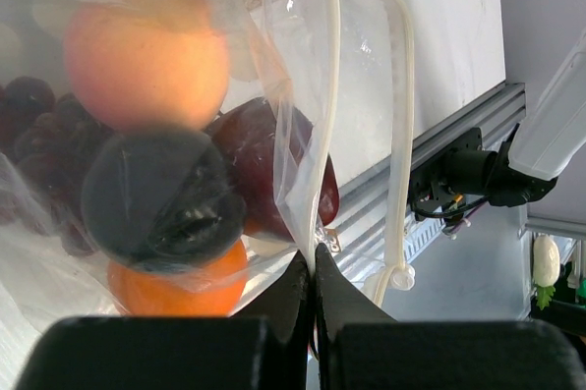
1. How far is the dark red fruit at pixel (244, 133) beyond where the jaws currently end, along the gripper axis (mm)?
74
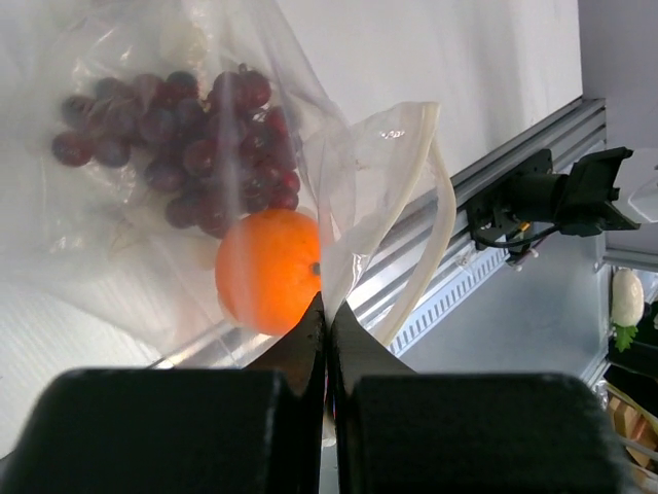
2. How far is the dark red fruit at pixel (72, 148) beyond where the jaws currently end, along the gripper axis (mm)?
122
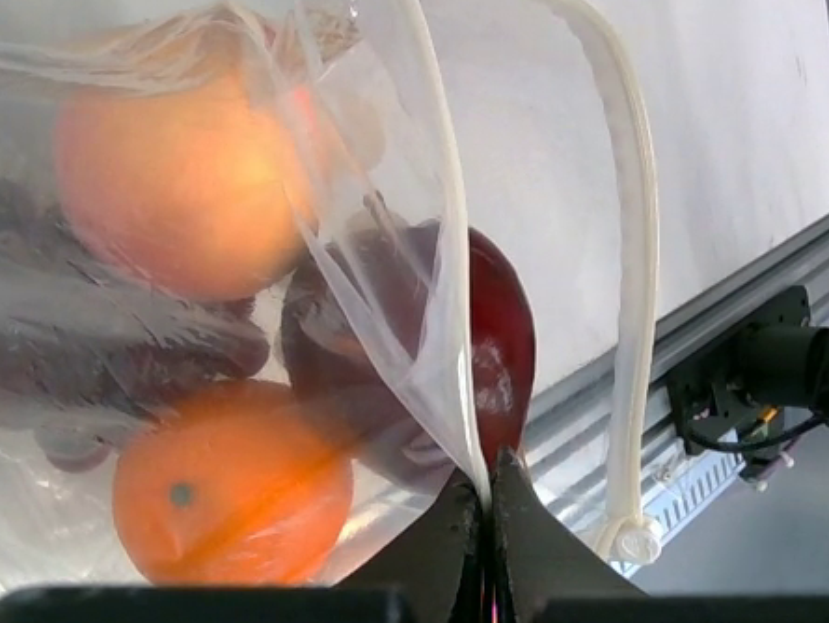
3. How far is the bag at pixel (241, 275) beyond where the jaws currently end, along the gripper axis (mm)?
78
